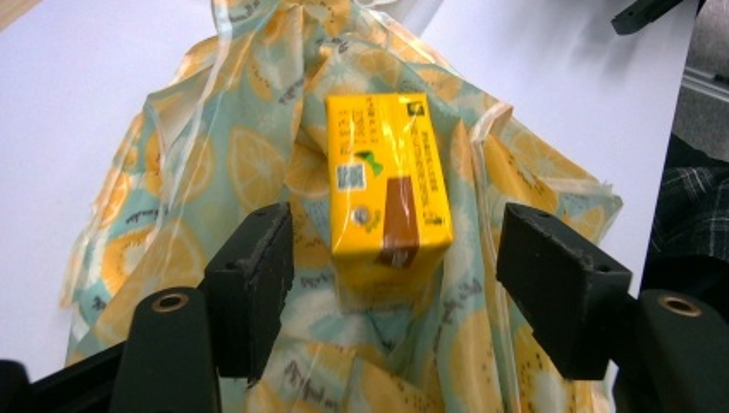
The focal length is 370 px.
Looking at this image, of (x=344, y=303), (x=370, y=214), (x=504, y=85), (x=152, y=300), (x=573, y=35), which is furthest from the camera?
(x=573, y=35)

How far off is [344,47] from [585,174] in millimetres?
150

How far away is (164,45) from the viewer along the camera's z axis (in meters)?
0.29

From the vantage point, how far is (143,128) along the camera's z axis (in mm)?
237

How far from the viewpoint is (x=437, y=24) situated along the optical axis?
312 mm

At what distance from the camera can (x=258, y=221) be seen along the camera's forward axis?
9.2cm

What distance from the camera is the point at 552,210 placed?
0.544ft

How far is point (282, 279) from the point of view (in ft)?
0.30

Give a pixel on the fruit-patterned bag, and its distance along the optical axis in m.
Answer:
(215, 172), 0.158 m

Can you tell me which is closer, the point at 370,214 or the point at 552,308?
the point at 552,308

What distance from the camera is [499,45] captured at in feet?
1.00

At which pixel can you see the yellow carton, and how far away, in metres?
(389, 178), 0.142 metres

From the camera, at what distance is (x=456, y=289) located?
144 mm

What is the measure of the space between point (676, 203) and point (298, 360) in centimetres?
32.3

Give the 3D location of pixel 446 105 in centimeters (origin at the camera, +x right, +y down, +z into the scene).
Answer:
(4.1, -5.0, 18.6)

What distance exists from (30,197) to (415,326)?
0.26 m

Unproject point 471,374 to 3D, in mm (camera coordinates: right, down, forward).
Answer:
(38, 60, 133)

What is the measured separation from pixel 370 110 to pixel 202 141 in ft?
0.24

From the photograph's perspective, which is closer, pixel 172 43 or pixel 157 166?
pixel 157 166
